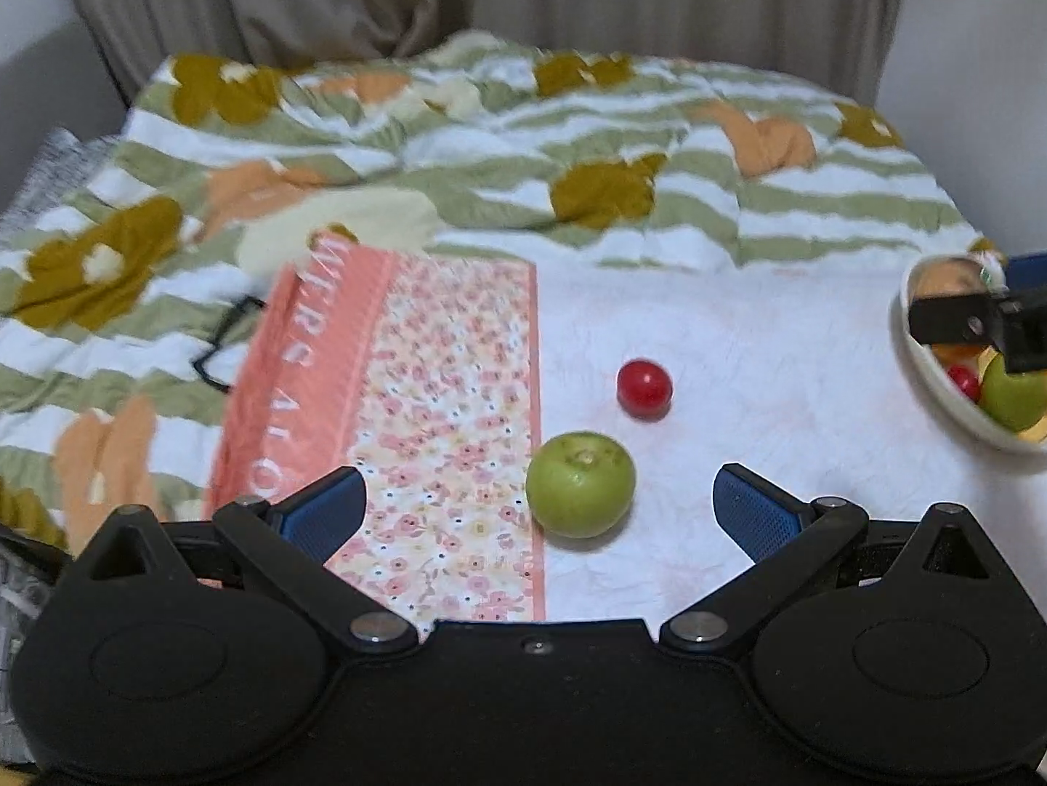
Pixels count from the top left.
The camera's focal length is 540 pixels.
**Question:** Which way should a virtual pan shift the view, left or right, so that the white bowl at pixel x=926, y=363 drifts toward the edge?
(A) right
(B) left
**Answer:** B

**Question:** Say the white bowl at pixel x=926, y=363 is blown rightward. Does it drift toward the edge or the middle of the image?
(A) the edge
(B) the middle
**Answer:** A

